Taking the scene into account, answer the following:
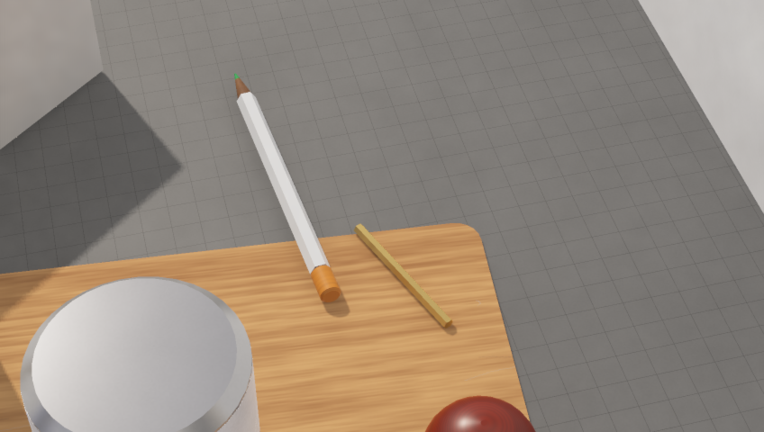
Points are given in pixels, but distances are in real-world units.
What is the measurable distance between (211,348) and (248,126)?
241mm

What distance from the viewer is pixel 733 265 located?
590mm

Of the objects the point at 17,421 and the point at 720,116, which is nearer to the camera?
the point at 17,421

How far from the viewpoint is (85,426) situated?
38.9 centimetres

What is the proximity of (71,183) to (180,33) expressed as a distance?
0.11 m

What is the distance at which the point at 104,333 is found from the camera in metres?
0.41

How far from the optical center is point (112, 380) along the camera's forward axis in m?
0.40

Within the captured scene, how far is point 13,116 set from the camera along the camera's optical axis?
2.060 feet

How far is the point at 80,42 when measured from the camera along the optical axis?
0.64 meters

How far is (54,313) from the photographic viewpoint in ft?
1.37

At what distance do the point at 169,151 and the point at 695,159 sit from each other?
0.23 m

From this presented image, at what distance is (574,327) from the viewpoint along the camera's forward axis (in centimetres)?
56.8

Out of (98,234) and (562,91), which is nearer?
(98,234)

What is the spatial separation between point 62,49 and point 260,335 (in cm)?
17.0

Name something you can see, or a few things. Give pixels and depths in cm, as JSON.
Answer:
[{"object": "pencil", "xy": [287, 195], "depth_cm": 60.2}]

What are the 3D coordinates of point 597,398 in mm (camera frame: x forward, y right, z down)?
(545, 83, 70)

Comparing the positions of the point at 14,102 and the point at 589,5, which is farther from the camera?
the point at 589,5

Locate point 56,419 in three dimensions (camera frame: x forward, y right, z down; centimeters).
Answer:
(39.0, -8.9, 5.6)
